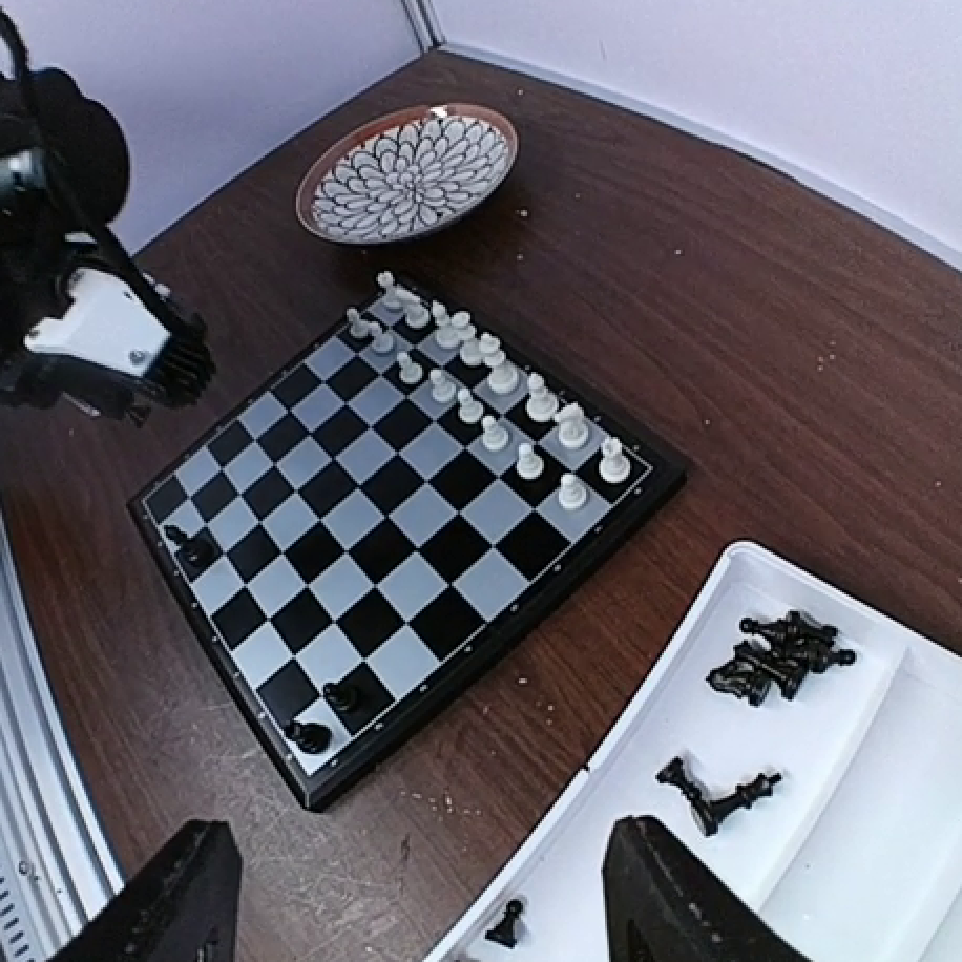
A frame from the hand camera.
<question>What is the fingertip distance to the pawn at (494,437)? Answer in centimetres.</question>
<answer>Right now, the pawn at (494,437) is 35.1 centimetres from the gripper tips.</answer>
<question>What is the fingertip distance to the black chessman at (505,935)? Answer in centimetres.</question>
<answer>Right now, the black chessman at (505,935) is 26.0 centimetres from the gripper tips.</answer>
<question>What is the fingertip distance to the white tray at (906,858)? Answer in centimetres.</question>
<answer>Right now, the white tray at (906,858) is 30.7 centimetres from the gripper tips.</answer>
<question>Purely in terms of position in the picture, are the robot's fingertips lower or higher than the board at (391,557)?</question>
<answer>The robot's fingertips are lower in the picture.</answer>
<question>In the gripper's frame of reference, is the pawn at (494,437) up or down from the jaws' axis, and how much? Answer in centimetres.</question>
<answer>In gripper coordinates, the vertical correction needed to align with the pawn at (494,437) is 6.2 centimetres down.</answer>
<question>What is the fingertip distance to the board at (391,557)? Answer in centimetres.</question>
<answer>Right now, the board at (391,557) is 32.4 centimetres from the gripper tips.</answer>
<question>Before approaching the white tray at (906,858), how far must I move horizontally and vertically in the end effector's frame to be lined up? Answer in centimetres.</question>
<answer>The alignment correction needed for the white tray at (906,858) in the gripper's own frame is 23.3 centimetres right and 17.6 centimetres down.</answer>
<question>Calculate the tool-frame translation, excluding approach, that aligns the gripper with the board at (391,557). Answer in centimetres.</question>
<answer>To center the board at (391,557) on the tool axis, the gripper moves 1.3 centimetres left and 12.1 centimetres down.</answer>
